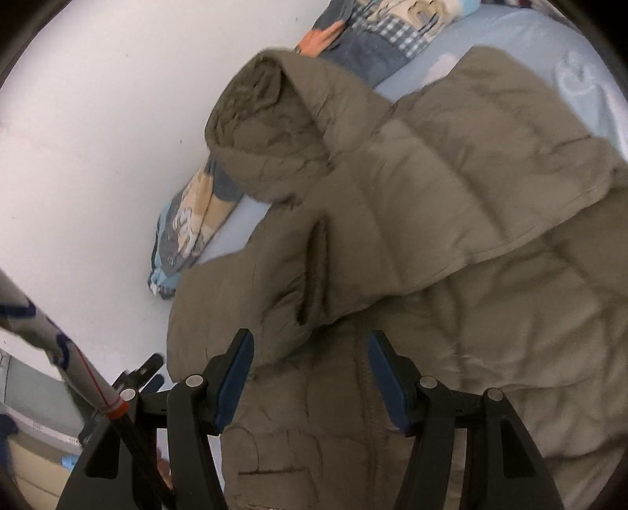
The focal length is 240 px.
the hood at x=267, y=118 depth from viewpoint (m)	0.38
estimated depth of the spot at x=462, y=145 (m)	0.13
estimated 3D distance, the hood at x=267, y=118 to the zipper at x=369, y=396 (m)	0.45
depth reading for the blanket at x=192, y=231 (m)	0.67
larger camera distance the jacket at x=451, y=294 or the spot at x=163, y=178	spot at x=163, y=178
depth at the zipper at x=369, y=396 (m)	0.15
